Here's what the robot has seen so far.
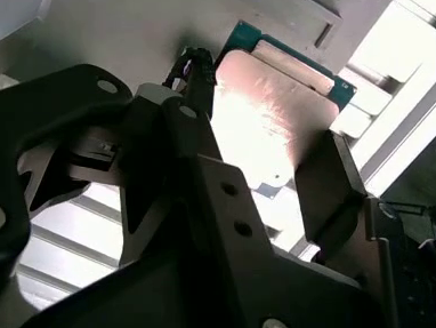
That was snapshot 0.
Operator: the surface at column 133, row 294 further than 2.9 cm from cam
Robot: Yes.
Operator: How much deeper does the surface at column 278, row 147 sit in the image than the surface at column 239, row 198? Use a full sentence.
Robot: Seen from the camera, the surface at column 278, row 147 lies further off than the surface at column 239, row 198 by about 6.7 cm.
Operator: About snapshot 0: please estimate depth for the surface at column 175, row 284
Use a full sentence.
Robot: The surface at column 175, row 284 appears at a camera distance of 7.6 cm.
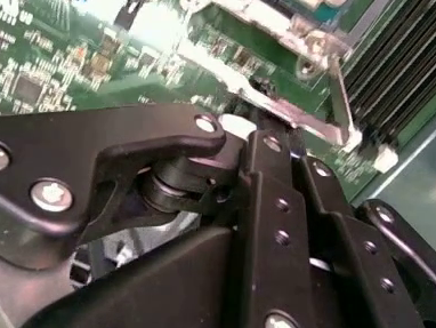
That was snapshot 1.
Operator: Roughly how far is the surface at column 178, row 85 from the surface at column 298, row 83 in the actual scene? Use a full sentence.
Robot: The actual distance between the surface at column 178, row 85 and the surface at column 298, row 83 is close to 5.3 cm.
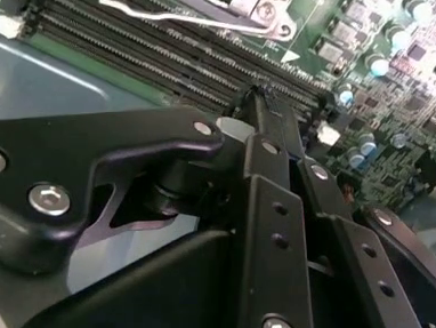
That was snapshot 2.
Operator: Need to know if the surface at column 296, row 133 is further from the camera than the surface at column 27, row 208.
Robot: Yes.
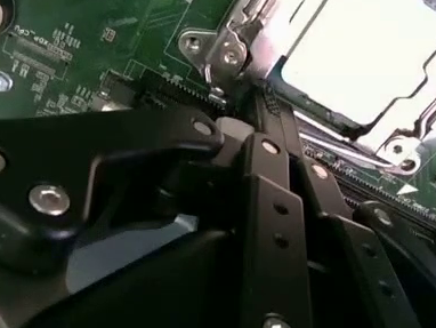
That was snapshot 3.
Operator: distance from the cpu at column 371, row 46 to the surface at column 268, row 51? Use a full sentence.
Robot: distance from the cpu at column 371, row 46 to the surface at column 268, row 51 is roughly 3.3 cm
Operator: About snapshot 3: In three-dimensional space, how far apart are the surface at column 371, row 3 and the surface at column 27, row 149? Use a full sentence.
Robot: The distance of the surface at column 371, row 3 from the surface at column 27, row 149 is about 10.5 cm.
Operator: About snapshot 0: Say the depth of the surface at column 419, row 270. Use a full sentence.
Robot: The distance between the lens and the surface at column 419, row 270 is 9.8 cm.
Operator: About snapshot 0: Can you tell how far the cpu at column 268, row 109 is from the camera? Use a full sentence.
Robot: The camera is separated from the cpu at column 268, row 109 by 14.7 cm.
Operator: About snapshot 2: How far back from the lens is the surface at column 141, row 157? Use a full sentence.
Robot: The distance from the camera to the surface at column 141, row 157 comes out to 9.9 cm.
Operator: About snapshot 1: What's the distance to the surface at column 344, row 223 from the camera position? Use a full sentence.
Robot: In camera coordinates, the surface at column 344, row 223 has a depth of 10.2 cm.
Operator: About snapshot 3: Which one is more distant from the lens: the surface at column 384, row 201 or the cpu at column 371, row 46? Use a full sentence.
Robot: Of the surface at column 384, row 201 and the cpu at column 371, row 46, the one sitting further away is the surface at column 384, row 201.
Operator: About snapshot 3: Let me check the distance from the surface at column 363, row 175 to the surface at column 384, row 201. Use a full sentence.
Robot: A string stretched from the surface at column 363, row 175 to the surface at column 384, row 201 would measure 1.4 cm.
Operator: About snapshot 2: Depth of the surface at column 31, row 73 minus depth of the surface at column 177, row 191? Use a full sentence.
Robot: The range offset of the surface at column 31, row 73 beyond the surface at column 177, row 191 is 9.0 cm.
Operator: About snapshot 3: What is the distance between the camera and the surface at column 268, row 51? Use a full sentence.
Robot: Measured from the camera, the surface at column 268, row 51 is 14.4 cm away.
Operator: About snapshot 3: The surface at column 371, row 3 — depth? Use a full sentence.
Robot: The camera sees the surface at column 371, row 3 at a depth of 13.2 cm.
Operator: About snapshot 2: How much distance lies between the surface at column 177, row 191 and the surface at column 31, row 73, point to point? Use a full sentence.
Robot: The estimated distance from the surface at column 31, row 73 to the surface at column 177, row 191 is 12.5 cm.
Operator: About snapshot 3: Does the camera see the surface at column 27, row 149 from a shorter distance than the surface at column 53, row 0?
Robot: Yes.
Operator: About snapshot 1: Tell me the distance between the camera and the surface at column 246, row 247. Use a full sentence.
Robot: From the lens, the surface at column 246, row 247 is about 8.0 cm away.
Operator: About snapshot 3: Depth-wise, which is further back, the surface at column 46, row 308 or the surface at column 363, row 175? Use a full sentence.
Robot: Comparing how far the surface at column 46, row 308 and the surface at column 363, row 175 are from the camera, the farther is the surface at column 363, row 175.
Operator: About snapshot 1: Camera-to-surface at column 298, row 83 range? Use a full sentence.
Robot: The depth of the surface at column 298, row 83 is 19.7 cm.
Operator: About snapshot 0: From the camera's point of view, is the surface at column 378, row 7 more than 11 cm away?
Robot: Yes.
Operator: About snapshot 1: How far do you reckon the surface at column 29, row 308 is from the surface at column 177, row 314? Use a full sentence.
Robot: Measured point to point, the surface at column 29, row 308 and the surface at column 177, row 314 are 2.2 cm apart.
